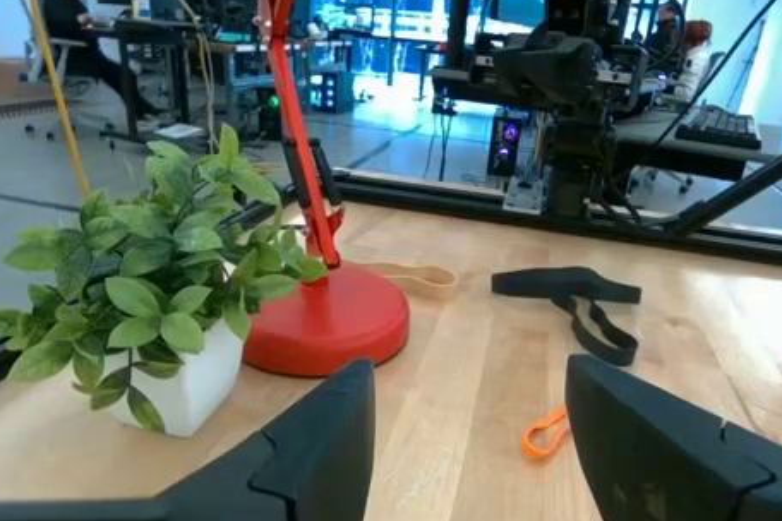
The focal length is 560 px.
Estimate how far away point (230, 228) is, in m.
0.286
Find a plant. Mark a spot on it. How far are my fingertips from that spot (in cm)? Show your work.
Where the fingertips would meet: at (467, 373), depth ≈ 11.0 cm
Plant: at (146, 288), depth ≈ 25.6 cm
Forward = object depth - fingertip depth = 25.6 - 11.0 = 14.6 cm
Right of the fingertips ≈ -13.5 cm
Down from the fingertips ≈ -1.4 cm
Total distance = √(forward² + right² + down²) = √(14.6² + (-13.5)² + (-1.4)²) = 19.9 cm
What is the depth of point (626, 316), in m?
0.523
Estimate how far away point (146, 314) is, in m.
0.254
